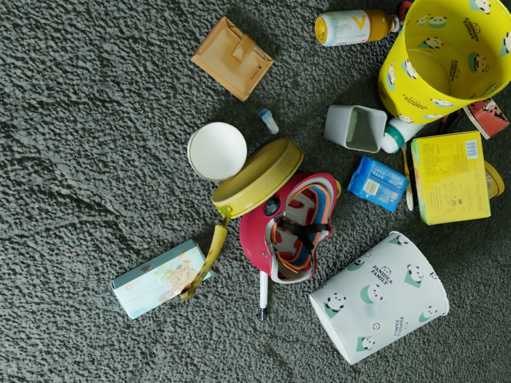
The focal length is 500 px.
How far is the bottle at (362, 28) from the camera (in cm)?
106.3
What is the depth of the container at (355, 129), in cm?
108.2
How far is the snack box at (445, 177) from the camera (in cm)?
120.7
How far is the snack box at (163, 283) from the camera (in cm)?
98.7
